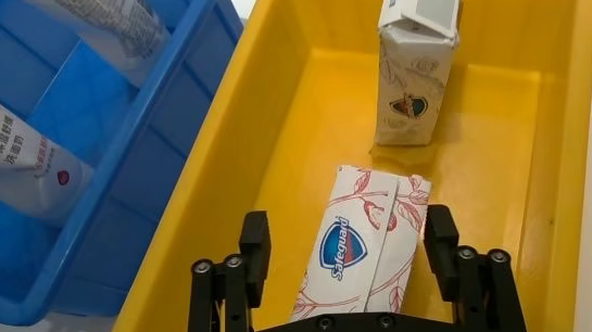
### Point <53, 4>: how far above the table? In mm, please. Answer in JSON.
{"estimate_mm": 103}

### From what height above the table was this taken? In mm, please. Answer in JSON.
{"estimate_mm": 244}

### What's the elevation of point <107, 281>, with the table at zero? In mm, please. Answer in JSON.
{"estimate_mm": 26}

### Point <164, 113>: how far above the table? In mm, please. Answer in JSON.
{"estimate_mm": 51}

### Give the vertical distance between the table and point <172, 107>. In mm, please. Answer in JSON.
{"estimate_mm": 47}

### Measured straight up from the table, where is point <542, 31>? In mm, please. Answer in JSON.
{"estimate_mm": 41}

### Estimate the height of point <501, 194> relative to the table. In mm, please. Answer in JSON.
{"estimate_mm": 0}

